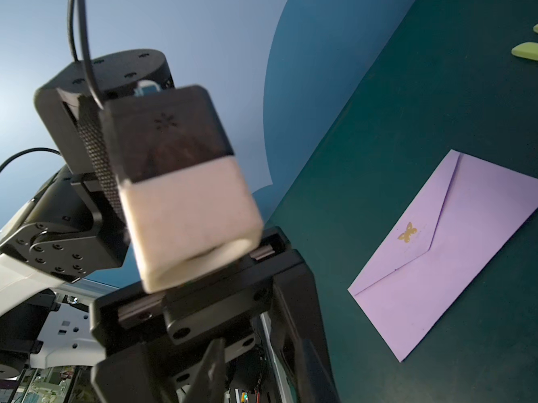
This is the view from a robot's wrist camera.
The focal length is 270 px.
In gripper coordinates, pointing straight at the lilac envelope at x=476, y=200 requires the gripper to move down.
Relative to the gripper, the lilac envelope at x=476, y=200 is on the right.
